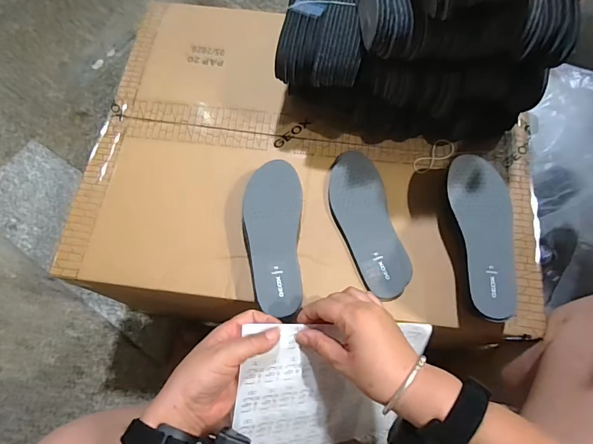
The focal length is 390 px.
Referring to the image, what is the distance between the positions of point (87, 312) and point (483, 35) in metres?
0.828

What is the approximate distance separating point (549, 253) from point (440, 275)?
1.146ft

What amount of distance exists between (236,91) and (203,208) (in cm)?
19.2

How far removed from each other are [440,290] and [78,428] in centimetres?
40.8

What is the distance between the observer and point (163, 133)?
1.810 ft

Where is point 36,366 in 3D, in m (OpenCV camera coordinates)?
(-0.508, 0.283, 0.755)

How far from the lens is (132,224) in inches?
19.82

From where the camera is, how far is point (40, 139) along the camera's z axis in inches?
37.34

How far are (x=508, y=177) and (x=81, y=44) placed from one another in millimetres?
1106

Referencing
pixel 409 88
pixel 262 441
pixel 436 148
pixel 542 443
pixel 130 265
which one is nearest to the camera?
pixel 542 443

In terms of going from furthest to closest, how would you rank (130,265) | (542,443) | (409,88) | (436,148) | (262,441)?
1. (436,148)
2. (130,265)
3. (409,88)
4. (262,441)
5. (542,443)

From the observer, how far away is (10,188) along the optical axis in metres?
0.895

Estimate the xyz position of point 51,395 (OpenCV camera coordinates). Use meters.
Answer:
(-0.468, 0.331, 0.737)

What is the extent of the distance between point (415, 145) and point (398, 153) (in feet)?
0.090

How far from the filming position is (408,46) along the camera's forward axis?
38.2 cm

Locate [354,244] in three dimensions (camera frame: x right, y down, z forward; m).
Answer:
(0.073, 0.028, 0.489)

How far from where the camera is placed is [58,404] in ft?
2.395

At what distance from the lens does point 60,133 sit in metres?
0.956

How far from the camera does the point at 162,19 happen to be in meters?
0.625

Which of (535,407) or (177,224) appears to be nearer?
(535,407)

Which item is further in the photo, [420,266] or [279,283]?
[420,266]

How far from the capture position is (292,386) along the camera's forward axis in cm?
39.0

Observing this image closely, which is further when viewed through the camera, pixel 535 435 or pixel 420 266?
pixel 420 266
